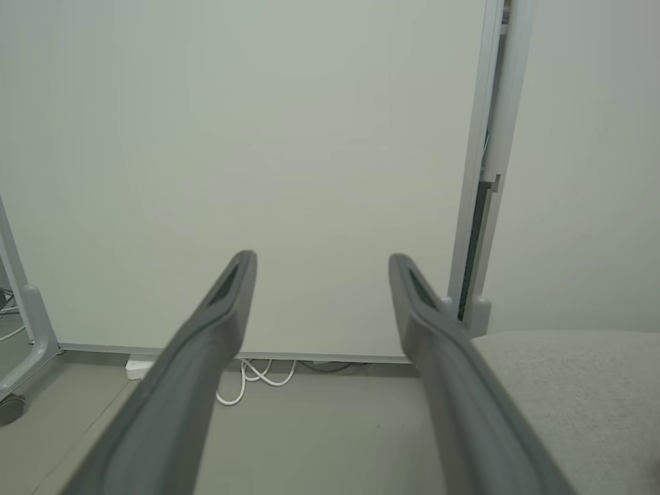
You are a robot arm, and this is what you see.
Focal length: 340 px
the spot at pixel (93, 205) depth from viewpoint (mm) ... 686
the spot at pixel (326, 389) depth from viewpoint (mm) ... 801
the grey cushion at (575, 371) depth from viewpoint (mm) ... 347
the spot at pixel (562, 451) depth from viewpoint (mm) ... 271
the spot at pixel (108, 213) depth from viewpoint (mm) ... 691
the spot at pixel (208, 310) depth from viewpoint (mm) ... 83
